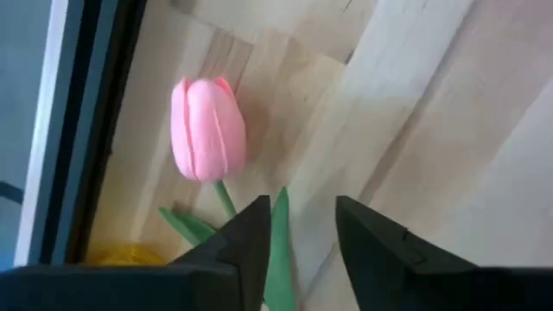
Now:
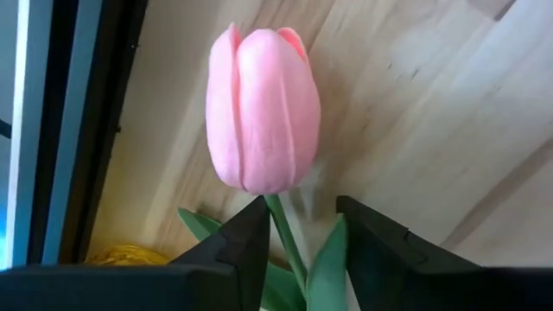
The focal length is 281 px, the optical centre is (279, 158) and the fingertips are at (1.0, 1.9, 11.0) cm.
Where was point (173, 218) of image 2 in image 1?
[154, 216]
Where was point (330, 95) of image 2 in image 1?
[255, 116]
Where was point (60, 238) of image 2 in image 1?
[67, 237]
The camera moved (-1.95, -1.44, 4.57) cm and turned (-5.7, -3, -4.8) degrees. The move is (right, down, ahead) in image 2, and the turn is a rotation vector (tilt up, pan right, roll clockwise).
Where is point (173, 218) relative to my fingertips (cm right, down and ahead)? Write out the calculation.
Match in image 1: (154, 216)
Lens distortion: small
Without the rotation = (154, 216) rotated by (5.7, 3, 4.8) degrees = (170, 177)
Shift in y = 177 - 218 = -41 px
Pixels from centre = 177 - 158 = 19 px
Depth = (focal length * move down - pixels from centre * move ahead) / shift = (281 * (-1.44) - 19 * 4.57) / (-41) = (-404.64 - 86.83) / (-41) = -491.47 / (-41) = 12.0 cm
Right of the camera = (x - centre x) * depth / focal length = (173 - 279) * 12.0 / 281 = -4.5 cm
Down from the camera = (y - centre y) * depth / focal length = (218 - 158) * 12.0 / 281 = 2.6 cm
Offset = (right, down, depth) - fingertips = (-4.5, 2.6, 12.0) - (1.0, 1.9, 11.0) = (-5.5, 0.7, 1.0) cm
Between the fingers? no
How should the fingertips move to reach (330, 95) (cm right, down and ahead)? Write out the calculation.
Match in image 1: (255, 116)
Lens distortion: small
Without the rotation = (255, 116) rotated by (5.7, 3, 4.8) degrees = (274, 86)
Shift in x = 274 - 330 = -56 px
Pixels from centre = 274 - 279 = -5 px
Depth = (focal length * move right - pixels from centre * move ahead) / shift = (281 * (-1.95) - (-5) * 4.57) / (-56) = (-547.95 - (-22.85)) / (-56) = -525.1 / (-56) = 9.4 cm
Right of the camera = (x - centre x) * depth / focal length = (330 - 279) * 9.4 / 281 = 1.7 cm
Down from the camera = (y - centre y) * depth / focal length = (95 - 158) * 9.4 / 281 = -2.1 cm
Offset = (right, down, depth) - fingertips = (1.7, -2.1, 9.4) - (1.0, 1.9, 11.0) = (0.7, -4.0, -1.6) cm
Between the fingers? no
